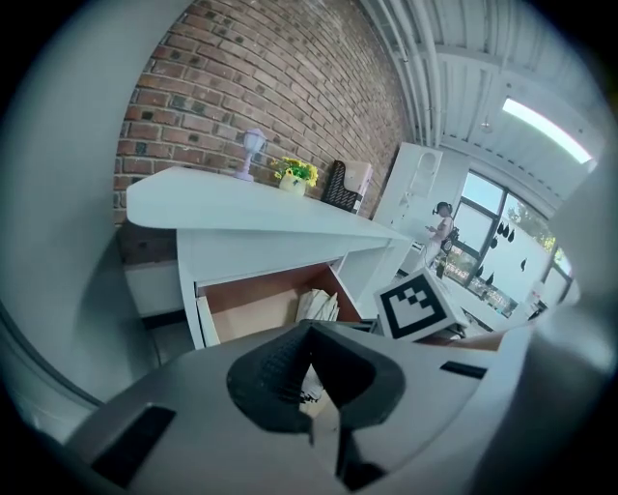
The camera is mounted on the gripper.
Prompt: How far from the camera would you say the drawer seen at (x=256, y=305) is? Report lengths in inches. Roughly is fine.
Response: 11 inches

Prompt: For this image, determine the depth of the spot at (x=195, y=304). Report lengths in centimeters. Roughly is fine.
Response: 13 centimeters

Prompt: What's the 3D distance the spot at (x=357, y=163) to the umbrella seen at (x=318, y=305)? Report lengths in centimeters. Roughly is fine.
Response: 91 centimeters

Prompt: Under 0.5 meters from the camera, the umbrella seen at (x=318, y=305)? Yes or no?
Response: Yes

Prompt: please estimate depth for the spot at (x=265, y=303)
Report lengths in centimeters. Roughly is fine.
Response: 30 centimeters

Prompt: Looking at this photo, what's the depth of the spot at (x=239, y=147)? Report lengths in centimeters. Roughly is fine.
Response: 52 centimeters

